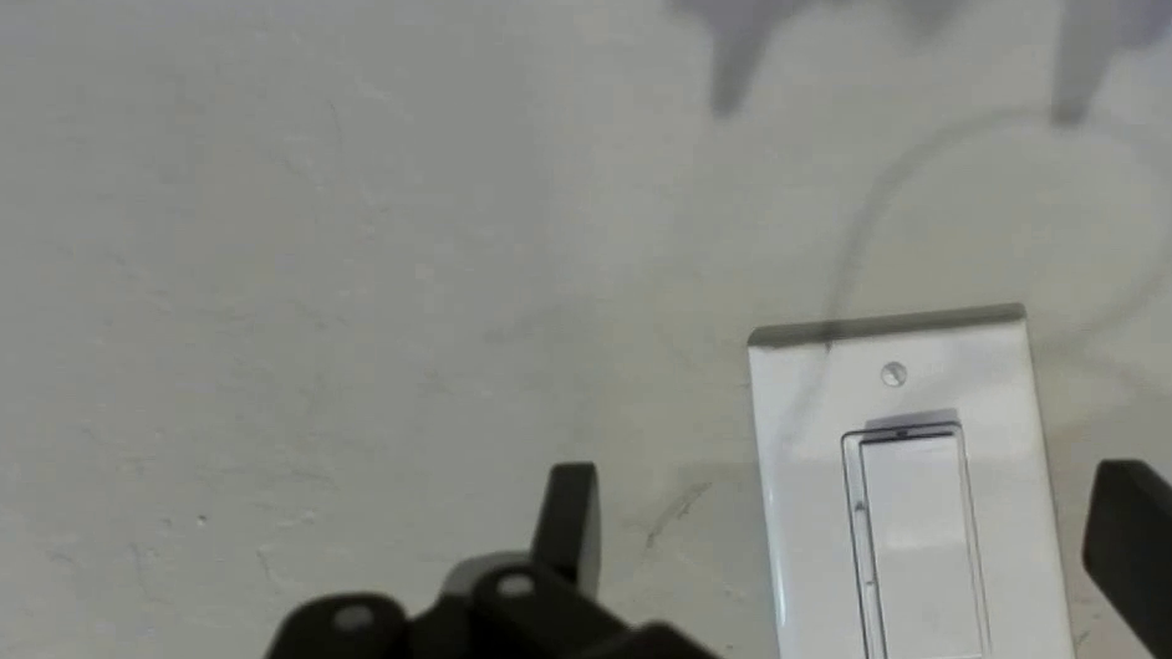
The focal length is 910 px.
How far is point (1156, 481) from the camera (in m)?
0.145
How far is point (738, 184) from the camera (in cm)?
26.2
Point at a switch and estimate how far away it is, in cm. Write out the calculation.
Pixel: (925, 597)
Opposite edges: (870, 556), (972, 544)
Apparent span = √((972 - 870)² + (556 - 544)²) = 103 px
Real span ≈ 2.8 cm
Distance = focal length · real span / apparent span = 910 · 2.8 / 103 = 24.7 cm
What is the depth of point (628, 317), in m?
0.261
